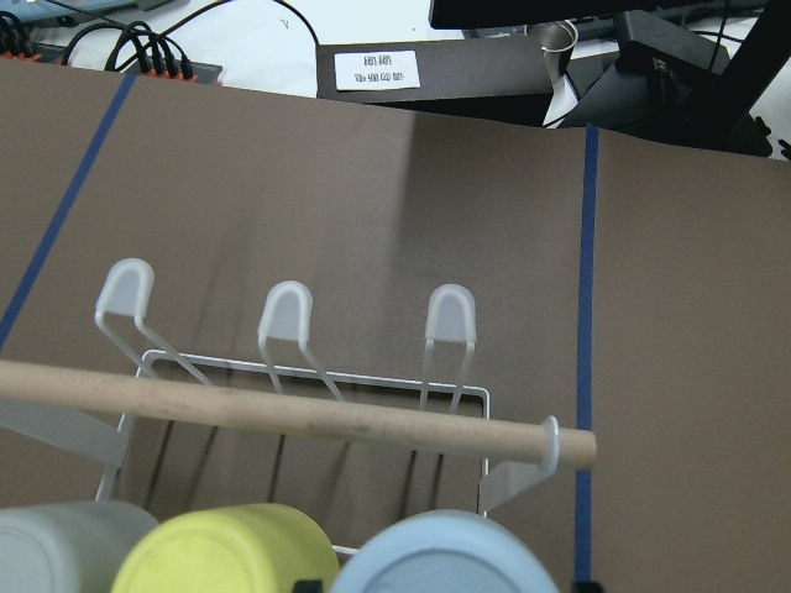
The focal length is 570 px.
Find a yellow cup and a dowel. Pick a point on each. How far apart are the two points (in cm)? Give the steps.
Yellow cup: at (251, 549), depth ≈ 19.1 cm
Dowel: at (87, 389), depth ≈ 19.9 cm
Offset across the image ≈ 7.9 cm
Depth offset = 19.9 − 19.1 = 0.8 cm
Straight-line distance = √(offset across the image² + depth offset²) = √(7.9² + 0.8²) = 7.9 cm
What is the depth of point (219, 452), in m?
0.357
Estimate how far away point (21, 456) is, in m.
0.355
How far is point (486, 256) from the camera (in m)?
0.427
